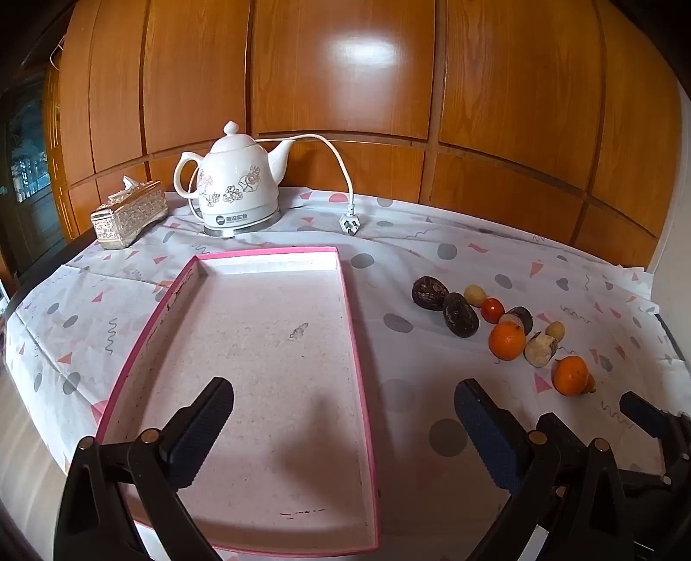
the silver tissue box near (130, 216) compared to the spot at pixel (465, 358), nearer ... the spot at pixel (465, 358)
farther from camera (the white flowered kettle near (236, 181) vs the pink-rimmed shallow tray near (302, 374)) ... the white flowered kettle
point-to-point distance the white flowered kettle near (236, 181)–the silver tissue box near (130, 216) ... 0.278 m
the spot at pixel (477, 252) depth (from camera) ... 0.361 m
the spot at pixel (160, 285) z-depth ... 0.299 m
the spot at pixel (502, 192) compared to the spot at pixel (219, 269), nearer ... the spot at pixel (219, 269)
